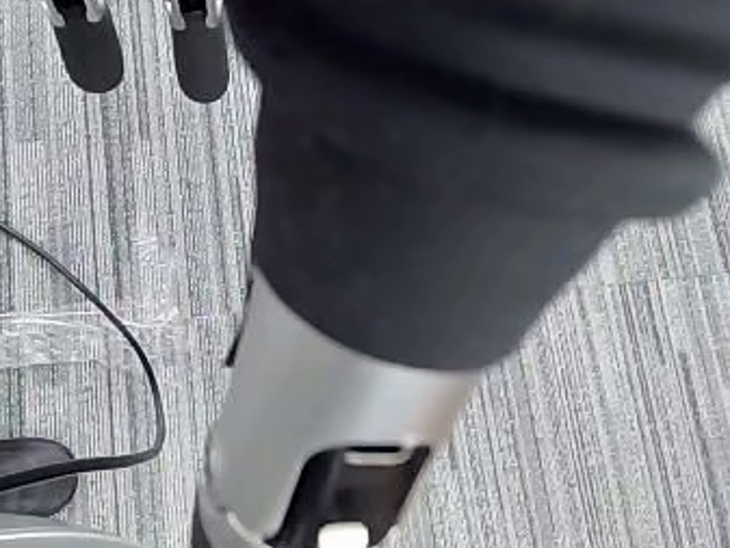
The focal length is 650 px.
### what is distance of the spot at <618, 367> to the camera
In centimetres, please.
85 cm or so.

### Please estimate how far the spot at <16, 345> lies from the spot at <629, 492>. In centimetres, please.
My estimate is 69 cm.

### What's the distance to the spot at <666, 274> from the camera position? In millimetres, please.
About 906 mm from the camera.

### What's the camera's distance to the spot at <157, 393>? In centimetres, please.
Estimated at 60 cm.

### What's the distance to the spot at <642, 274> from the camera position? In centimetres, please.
The spot at <642, 274> sits about 89 cm away.

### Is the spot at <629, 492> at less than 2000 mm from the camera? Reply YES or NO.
YES

